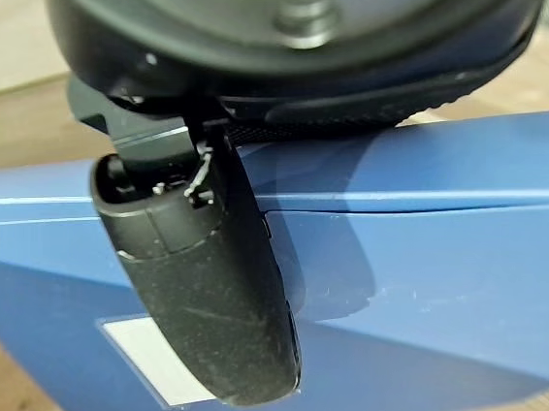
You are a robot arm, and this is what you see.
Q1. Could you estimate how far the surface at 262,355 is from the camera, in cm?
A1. About 7.2 cm

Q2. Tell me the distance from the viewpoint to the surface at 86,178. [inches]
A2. About 3.4 in

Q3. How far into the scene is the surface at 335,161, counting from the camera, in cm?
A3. About 8.7 cm

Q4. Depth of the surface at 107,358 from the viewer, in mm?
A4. About 121 mm

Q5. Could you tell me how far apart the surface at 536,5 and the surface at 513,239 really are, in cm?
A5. About 6.2 cm

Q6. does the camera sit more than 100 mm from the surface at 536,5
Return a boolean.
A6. False

